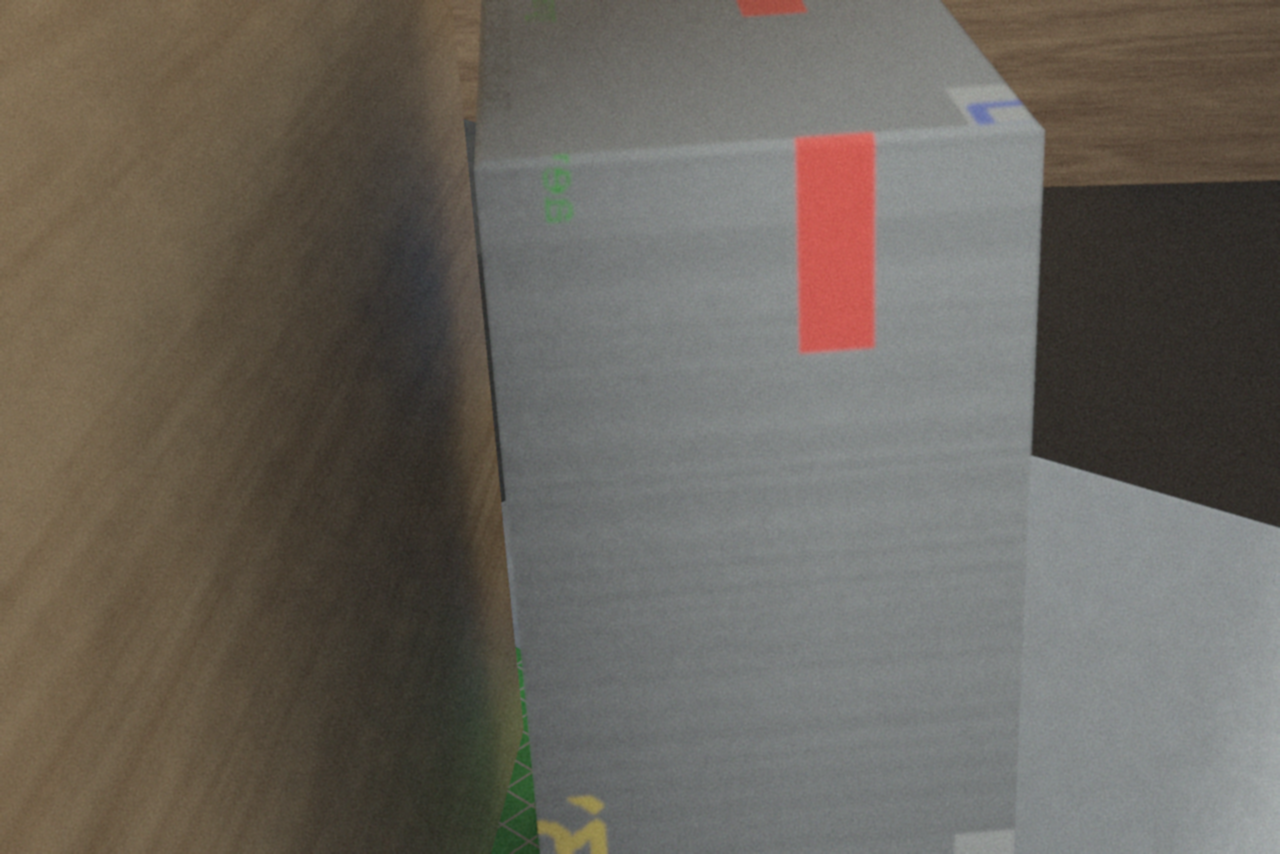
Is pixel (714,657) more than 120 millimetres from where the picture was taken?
yes

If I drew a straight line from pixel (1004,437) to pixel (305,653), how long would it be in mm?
115 millimetres

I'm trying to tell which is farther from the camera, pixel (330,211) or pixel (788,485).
pixel (330,211)

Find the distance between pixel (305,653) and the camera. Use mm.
280 millimetres

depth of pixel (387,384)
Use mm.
329 millimetres

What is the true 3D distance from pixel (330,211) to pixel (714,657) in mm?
106 millimetres

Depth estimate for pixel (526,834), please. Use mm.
424 millimetres

